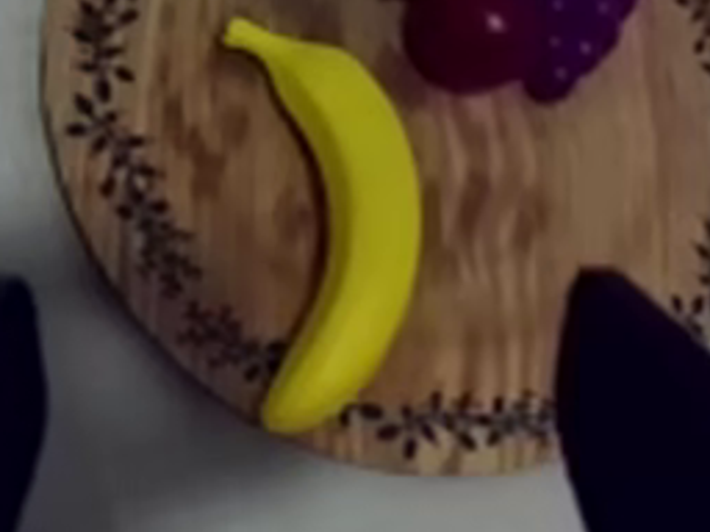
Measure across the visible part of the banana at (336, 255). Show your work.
True span ~ 12.5 cm
Edges: (316, 46), (350, 402)
Span in the image = sqrt((350 - 316)**2 + (402 - 46)**2) = 358 px
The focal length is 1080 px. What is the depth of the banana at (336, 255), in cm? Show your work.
Distance from the camera = focal length * true span / span in the image = 1080 * 12.5 / 358 = 37.7 cm
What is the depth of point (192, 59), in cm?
39.0
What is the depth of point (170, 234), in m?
0.362
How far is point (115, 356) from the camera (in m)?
0.352
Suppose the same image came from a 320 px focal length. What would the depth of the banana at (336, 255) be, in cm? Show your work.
Distance from the camera = focal length * true span / span in the image = 320 * 12.5 / 358 = 11.2 cm
